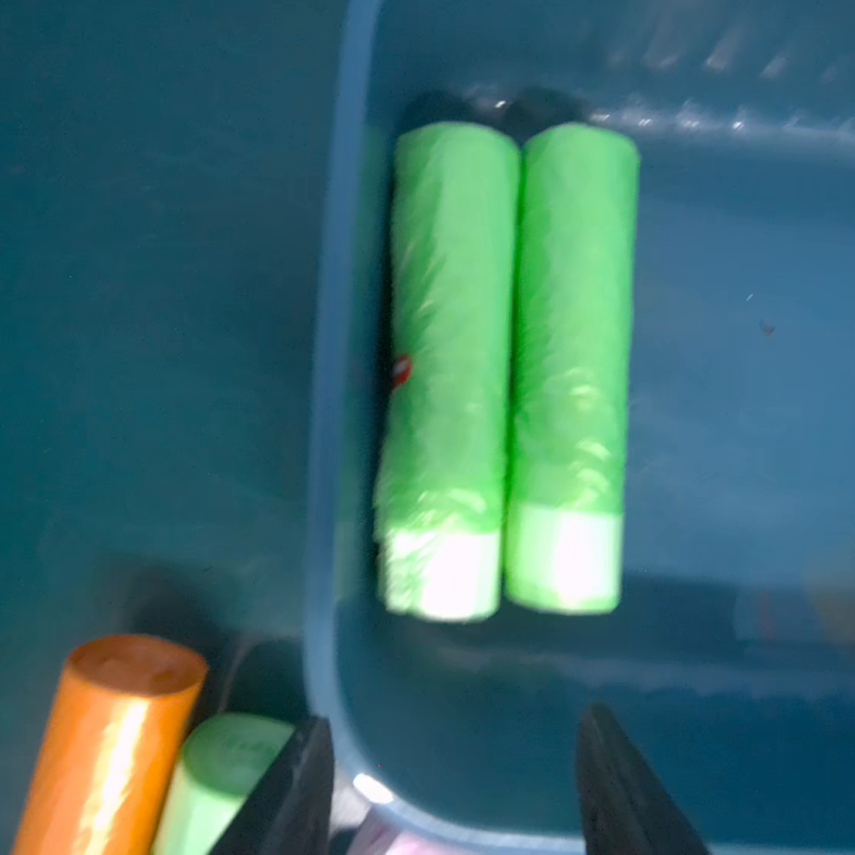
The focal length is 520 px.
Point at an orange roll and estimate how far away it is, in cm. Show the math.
Position in the image: (134, 679)
Opposite edges: (45, 733), (171, 773)
Apparent size = √((171 − 45)² + (773 − 733)²) = 132 px
Physical size ≈ 4.1 cm
Depth = focal length × physical size / apparent size = 520 × 4.1 / 132 = 16.2 cm
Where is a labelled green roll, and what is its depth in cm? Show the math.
Position in the image: (581, 163)
Opposite edges: (514, 366), (627, 370)
Apparent size = √((627 − 514)² + (370 − 366)²) = 113 px
Physical size ≈ 3.7 cm
Depth = focal length × physical size / apparent size = 520 × 3.7 / 113 = 17.0 cm
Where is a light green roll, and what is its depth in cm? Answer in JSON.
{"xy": [232, 747], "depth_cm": 18.3}
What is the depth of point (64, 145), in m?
0.201
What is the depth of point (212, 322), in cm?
20.3
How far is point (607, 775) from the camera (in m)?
0.076
